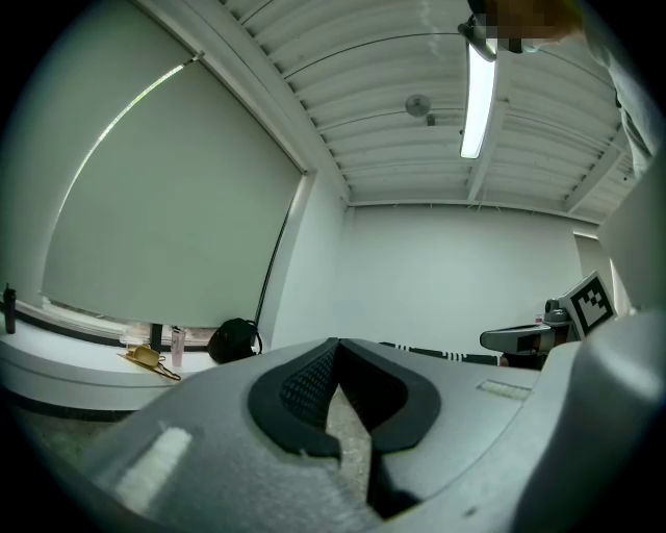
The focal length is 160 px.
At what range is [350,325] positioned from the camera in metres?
2.118

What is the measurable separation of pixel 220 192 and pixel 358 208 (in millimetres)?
2118

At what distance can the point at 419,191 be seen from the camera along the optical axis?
6.807 feet

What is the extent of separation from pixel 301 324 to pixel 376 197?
84.42 inches

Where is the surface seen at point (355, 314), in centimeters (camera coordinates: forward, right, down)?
(213.2, 30.3, 70.3)

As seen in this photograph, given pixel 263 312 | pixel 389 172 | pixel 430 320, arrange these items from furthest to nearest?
pixel 389 172 → pixel 430 320 → pixel 263 312

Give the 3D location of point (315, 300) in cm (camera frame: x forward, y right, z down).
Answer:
(197.5, -22.7, 45.7)

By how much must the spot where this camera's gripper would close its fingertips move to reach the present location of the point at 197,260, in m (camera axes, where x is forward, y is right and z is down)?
(0.822, -0.993, -0.081)

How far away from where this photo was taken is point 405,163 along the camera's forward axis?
171.7cm

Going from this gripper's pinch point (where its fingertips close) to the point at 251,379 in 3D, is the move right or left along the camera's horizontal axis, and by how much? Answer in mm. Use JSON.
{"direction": "left", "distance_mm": 45}

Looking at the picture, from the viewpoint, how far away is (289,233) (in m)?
1.643

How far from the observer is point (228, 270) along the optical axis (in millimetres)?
1174

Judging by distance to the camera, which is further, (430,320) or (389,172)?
(389,172)

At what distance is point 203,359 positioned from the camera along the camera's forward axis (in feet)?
2.911

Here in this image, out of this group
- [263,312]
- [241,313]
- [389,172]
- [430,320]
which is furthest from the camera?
[389,172]

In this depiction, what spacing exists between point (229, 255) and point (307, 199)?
1018mm

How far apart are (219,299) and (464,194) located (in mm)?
3165

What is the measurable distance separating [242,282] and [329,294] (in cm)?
125.5

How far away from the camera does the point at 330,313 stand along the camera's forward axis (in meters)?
2.288

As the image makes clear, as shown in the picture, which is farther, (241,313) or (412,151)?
(412,151)

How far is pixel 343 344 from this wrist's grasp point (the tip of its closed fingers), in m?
0.011

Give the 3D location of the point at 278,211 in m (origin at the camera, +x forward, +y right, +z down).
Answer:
(1.597, -0.593, -0.568)

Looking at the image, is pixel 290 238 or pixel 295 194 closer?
pixel 290 238

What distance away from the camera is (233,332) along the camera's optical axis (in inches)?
40.33

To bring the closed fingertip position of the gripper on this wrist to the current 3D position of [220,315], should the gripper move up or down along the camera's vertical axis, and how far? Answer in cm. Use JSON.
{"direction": "down", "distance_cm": 37.8}

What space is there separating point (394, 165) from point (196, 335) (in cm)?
288.1

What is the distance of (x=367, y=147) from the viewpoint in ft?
5.404
